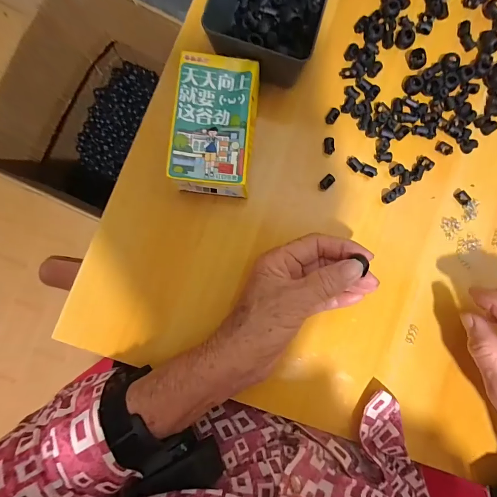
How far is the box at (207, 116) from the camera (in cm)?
27.4
